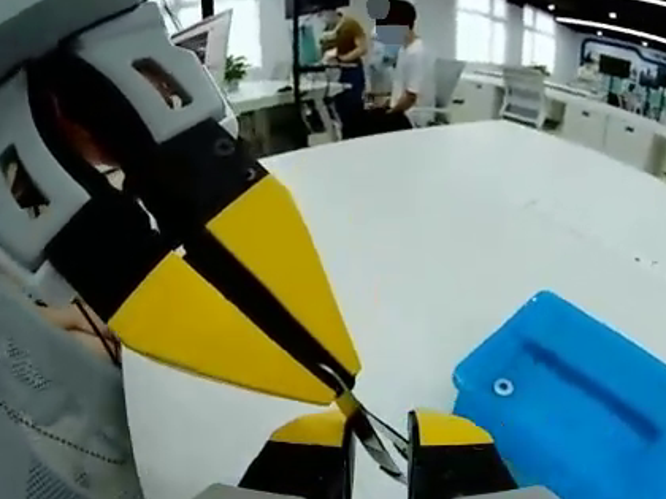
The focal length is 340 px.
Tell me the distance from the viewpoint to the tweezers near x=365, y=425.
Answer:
~3.5 inches
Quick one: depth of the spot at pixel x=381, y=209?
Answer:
~18.7 inches
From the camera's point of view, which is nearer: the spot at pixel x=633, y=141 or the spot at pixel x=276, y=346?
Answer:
the spot at pixel x=276, y=346
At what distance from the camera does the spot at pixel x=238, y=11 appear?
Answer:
~120.3 inches
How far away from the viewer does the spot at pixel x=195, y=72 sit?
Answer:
~3.1 inches
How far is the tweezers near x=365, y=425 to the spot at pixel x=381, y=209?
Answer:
~16.0 inches
